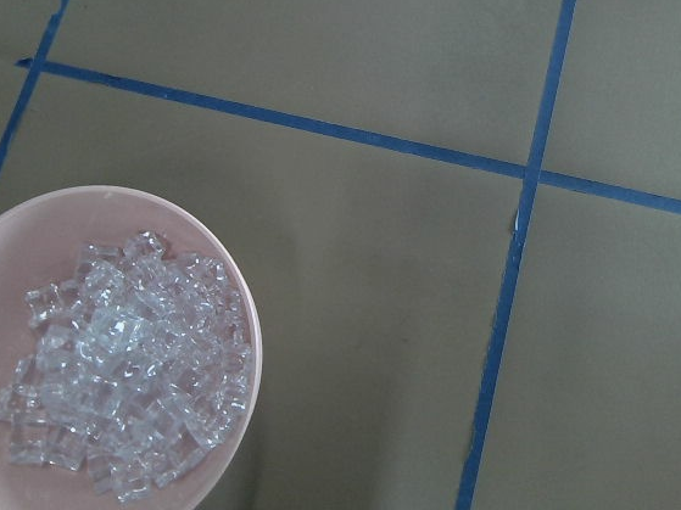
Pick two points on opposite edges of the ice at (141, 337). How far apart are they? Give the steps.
Physical size ≈ 14.4 cm
Edge pixels: (90, 476), (171, 258)
Size in pixels = sqrt((171 - 90)^2 + (476 - 258)^2) = 233 px
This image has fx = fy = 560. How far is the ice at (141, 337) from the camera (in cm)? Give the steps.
Distance from the camera = focal length * physical size / size in pixels = 560 * 14.4 / 233 = 34.6 cm
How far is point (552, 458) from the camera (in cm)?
37.6
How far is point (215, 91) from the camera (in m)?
0.44
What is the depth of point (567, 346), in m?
0.39
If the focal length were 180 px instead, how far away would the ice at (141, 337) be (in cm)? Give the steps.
Distance from the camera = focal length * physical size / size in pixels = 180 * 14.4 / 233 = 11.1 cm
